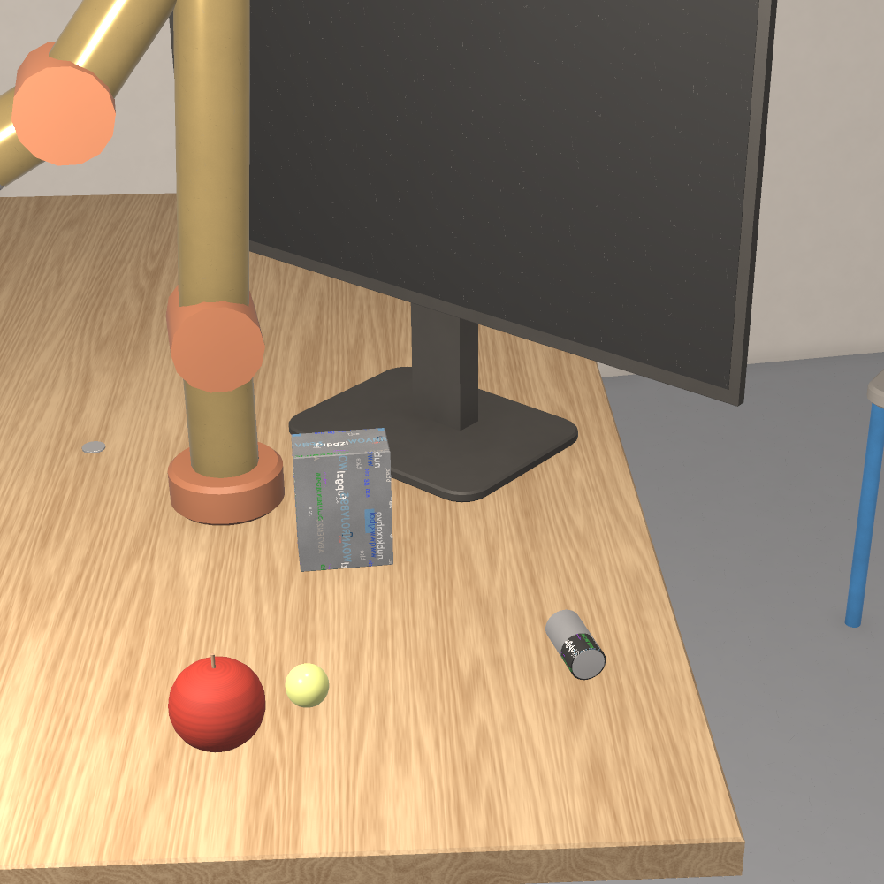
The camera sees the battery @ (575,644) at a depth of 109.1cm.
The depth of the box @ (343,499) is 119.9cm.
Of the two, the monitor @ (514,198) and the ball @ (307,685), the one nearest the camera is the ball.
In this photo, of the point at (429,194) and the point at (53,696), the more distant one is the point at (429,194).
